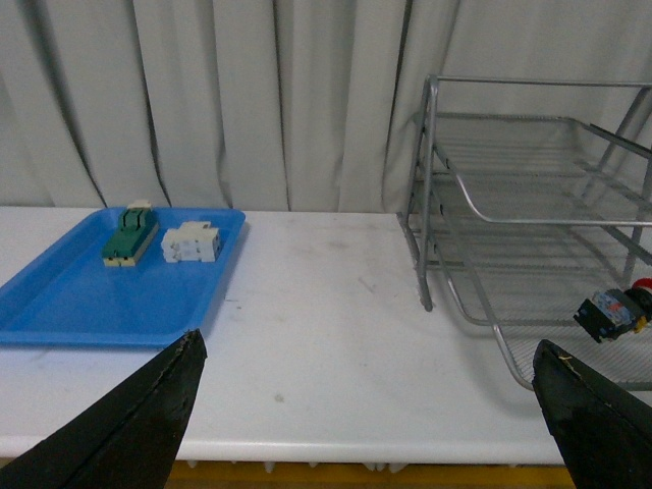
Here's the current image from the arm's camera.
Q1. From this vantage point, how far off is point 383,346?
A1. 18.2 inches.

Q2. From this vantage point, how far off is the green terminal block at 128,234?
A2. 23.8 inches.

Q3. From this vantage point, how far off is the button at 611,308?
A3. 12.8 inches.

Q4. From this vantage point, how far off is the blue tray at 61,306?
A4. 20.3 inches.

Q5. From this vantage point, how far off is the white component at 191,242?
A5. 22.8 inches.

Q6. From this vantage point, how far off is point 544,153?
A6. 26.2 inches.

